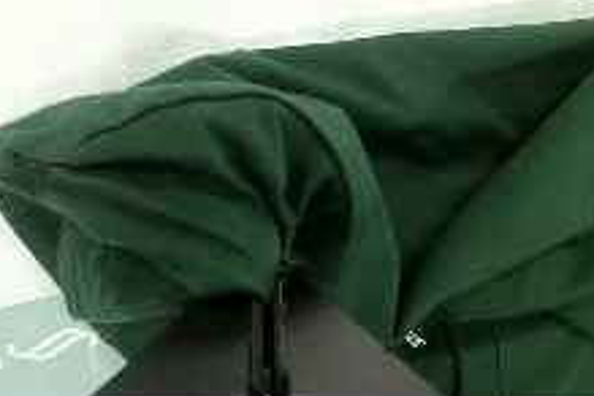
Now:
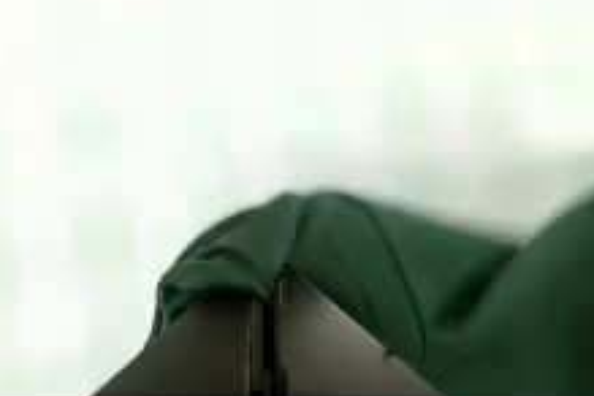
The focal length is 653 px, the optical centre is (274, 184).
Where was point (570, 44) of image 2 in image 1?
out of view
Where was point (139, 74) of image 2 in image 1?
out of view
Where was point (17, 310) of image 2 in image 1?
out of view
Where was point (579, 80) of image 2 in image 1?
out of view
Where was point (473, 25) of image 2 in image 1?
out of view
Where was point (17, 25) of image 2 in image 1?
out of view
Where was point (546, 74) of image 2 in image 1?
out of view
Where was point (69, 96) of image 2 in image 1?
out of view
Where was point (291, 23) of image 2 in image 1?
out of view
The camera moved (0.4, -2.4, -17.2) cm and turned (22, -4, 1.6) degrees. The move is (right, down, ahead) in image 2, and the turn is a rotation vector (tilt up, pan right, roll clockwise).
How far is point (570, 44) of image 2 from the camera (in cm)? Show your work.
Match in image 1: out of view, so can't triangulate
Estimated depth ≈ 51.2 cm
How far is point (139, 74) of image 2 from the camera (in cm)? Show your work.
Match in image 1: out of view, so can't triangulate
Estimated depth ≈ 43.4 cm
